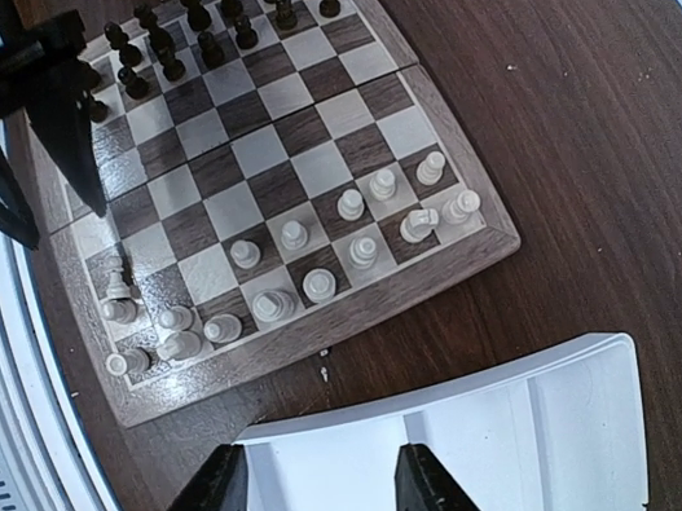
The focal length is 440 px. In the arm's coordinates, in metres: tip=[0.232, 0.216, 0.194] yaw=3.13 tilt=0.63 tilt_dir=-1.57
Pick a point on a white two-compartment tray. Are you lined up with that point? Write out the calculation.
White two-compartment tray: at (539, 434)
Going straight down, the gripper lands at: (325, 379)
Offset right in the picture ≈ 0.150 m
Offset up in the picture ≈ -0.051 m
Picture right, in the arm's axes = (cos(yaw), sin(yaw)) = (cos(3.13), sin(3.13)) = (-1.000, 0.012)
Picture up, in the arm's axes = (-sin(yaw), cos(yaw)) = (-0.012, -1.000)
Move = offset right * picture right + offset up * picture up = 0.150 * (-1.000, 0.012) + (-0.051) * (-0.012, -1.000) = (-0.149, 0.053) m
Goal = tip + move = (0.232, 0.216) + (-0.149, 0.053) = (0.083, 0.269) m
Distance to move = sqrt((-0.149)^2 + 0.053^2) = 0.158 m
Lined up (within 0.02 m)? 0.158 >= 0.02, so no
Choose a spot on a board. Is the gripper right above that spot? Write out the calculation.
Board: at (232, 152)
Going straight down, the gripper lands at: (325, 379)
Offset right in the picture ≈ -0.057 m
Offset up in the picture ≈ 0.145 m
Picture right, in the arm's axes = (cos(yaw), sin(yaw)) = (cos(3.13), sin(3.13)) = (-1.000, 0.012)
Picture up, in the arm's axes = (-sin(yaw), cos(yaw)) = (-0.012, -1.000)
Move = offset right * picture right + offset up * picture up = -0.057 * (-1.000, 0.012) + 0.145 * (-0.012, -1.000) = (0.055, -0.146) m
Goal = tip + move = (0.232, 0.216) + (0.055, -0.146) = (0.287, 0.070) m
Distance to move = sqrt(0.055^2 + (-0.146)^2) = 0.156 m
Lined up (within 0.02 m)? 0.156 >= 0.02, so no
